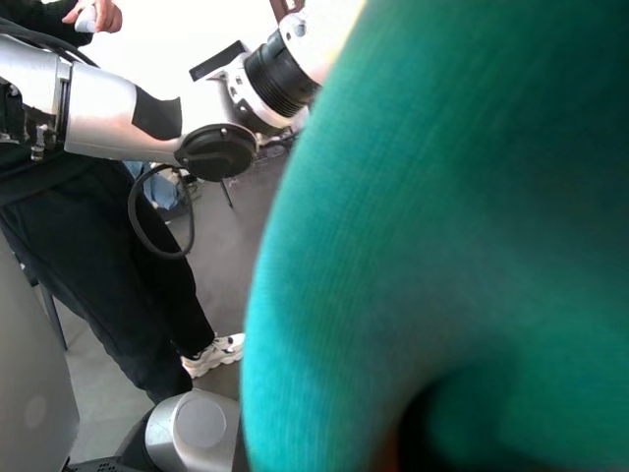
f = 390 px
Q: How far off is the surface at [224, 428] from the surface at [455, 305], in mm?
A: 406 mm.
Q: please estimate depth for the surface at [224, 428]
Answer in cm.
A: 40.3 cm.
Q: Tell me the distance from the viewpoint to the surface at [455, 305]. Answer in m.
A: 0.063 m.
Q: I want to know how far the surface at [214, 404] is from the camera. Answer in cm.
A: 42.1 cm.
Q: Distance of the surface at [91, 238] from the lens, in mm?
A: 777 mm.
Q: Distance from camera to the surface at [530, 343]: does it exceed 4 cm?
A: Yep.
